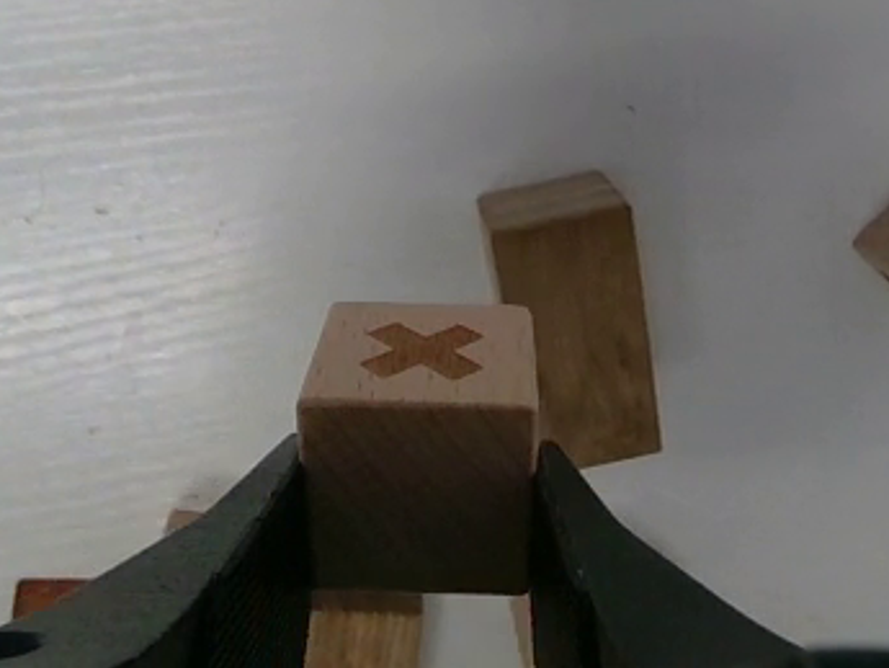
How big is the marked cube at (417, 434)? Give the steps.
True size ~ 4.0 cm
Endpoints: (417, 305), (417, 591)
Size in the image = 591 - 305 = 286 px
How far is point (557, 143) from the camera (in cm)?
22.8
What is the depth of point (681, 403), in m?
0.26
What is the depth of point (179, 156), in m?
0.22
